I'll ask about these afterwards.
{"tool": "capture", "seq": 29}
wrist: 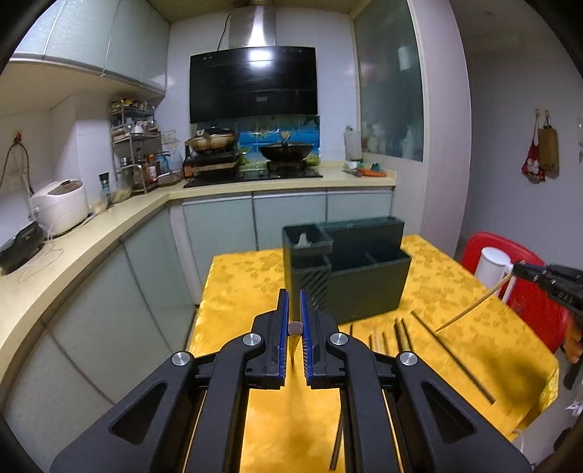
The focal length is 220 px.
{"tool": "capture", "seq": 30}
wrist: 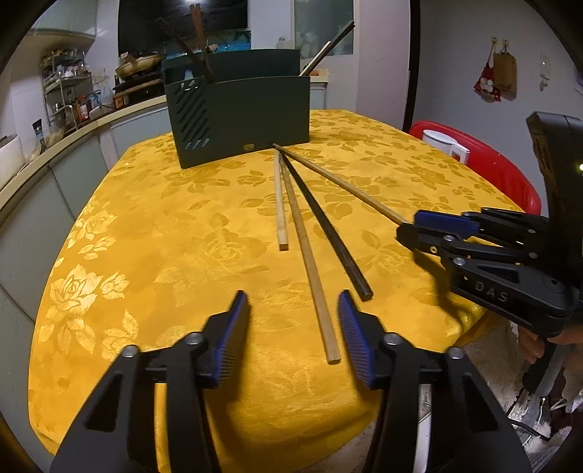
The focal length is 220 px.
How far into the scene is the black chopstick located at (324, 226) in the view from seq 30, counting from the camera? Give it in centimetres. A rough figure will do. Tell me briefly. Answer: Roughly 18 cm from the viewpoint.
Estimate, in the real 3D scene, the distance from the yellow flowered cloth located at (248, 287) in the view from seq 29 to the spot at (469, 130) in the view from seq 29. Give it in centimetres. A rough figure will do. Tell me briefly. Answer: Approximately 119 cm.
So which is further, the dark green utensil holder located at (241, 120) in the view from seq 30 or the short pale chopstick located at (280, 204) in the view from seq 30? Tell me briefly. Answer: The dark green utensil holder is more distant.
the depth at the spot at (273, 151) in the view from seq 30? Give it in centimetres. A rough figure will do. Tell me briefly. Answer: Close to 32 cm.
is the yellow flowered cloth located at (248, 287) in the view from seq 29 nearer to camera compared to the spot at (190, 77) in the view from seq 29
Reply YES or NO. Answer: YES
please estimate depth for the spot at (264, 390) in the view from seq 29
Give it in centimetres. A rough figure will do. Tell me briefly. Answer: 26 cm from the camera.
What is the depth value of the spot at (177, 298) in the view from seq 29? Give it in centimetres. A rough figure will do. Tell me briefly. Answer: Around 105 cm.
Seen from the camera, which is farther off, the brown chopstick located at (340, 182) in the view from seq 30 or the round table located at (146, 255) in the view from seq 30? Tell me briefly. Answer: The brown chopstick, I'd say.
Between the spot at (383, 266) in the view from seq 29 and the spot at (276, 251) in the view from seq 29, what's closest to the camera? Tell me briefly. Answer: Pretty sure it's the spot at (383, 266) in the view from seq 29.
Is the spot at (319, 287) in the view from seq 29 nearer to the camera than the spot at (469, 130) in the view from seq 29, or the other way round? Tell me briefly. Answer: The spot at (319, 287) in the view from seq 29 sits closer.
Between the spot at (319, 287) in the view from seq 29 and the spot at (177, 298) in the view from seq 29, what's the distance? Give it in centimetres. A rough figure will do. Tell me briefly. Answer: approx 100 cm
